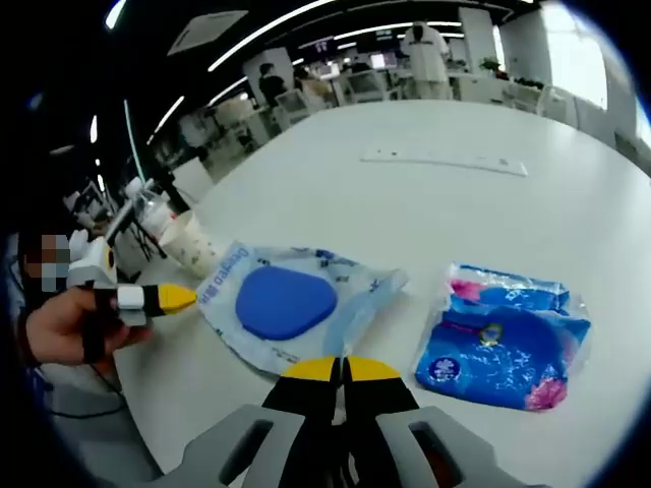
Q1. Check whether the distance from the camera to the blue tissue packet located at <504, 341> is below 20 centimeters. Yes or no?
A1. Yes.

